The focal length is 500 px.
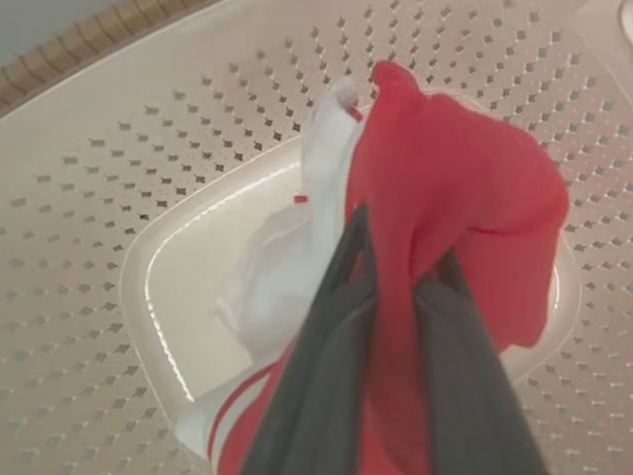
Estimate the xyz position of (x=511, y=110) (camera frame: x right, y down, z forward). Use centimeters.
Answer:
(11.9, -7.8, 28.9)

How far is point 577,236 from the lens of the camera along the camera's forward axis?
0.931 ft

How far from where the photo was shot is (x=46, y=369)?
23.1 cm

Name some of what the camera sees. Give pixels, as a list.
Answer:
- garment (459,181)

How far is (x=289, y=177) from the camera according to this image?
1.073ft

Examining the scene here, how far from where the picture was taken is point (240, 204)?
1.088 feet

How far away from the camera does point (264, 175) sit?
32.9 centimetres

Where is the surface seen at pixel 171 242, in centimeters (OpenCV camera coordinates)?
(-8.8, 0.2, 32.8)

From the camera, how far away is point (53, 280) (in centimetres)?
24.5

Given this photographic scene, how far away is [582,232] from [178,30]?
0.786 ft

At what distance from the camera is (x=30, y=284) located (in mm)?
233

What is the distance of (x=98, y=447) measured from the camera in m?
0.24
